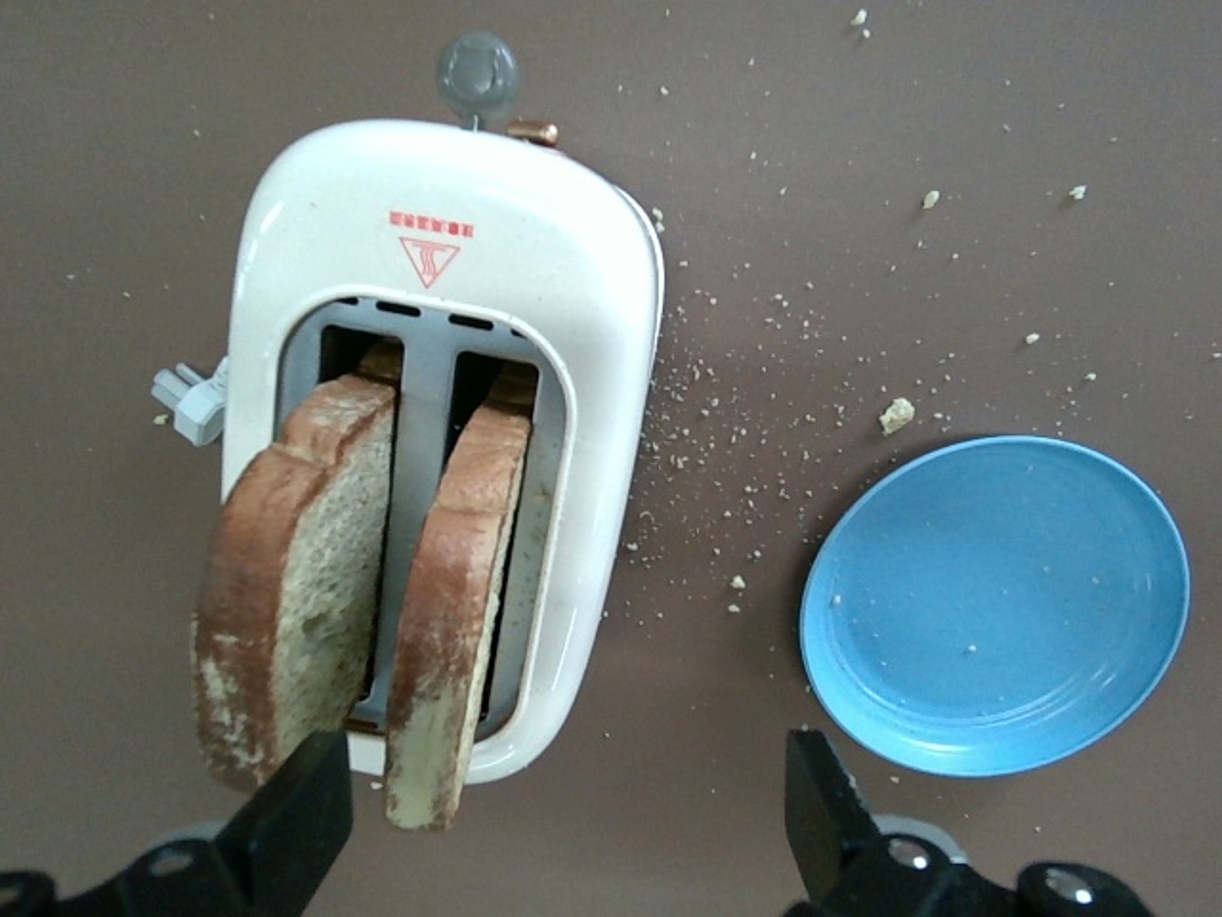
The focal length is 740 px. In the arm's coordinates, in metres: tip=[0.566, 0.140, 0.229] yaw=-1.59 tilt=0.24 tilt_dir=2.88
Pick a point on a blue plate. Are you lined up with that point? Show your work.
Blue plate: at (995, 602)
Going straight down, the gripper lands at: (599, 578)
Error right in the picture: about 0.203 m
Error up in the picture: about -0.091 m
Picture right, in the arm's axes = (cos(yaw), sin(yaw)) = (cos(-1.59), sin(-1.59)) = (-0.019, -1.000)
Picture up, in the arm's axes = (-sin(yaw), cos(yaw)) = (1.000, -0.019)
Move = error right * picture right + error up * picture up = 0.203 * (-0.019, -1.000) + (-0.091) * (1.000, -0.019) = (-0.095, -0.201) m
Goal = tip + move = (0.566, 0.140) + (-0.095, -0.201) = (0.471, -0.061) m
Length of the move = sqrt((-0.095)^2 + (-0.201)^2) = 0.222 m
Lined up (within 0.02 m)? 0.222 >= 0.02, so no
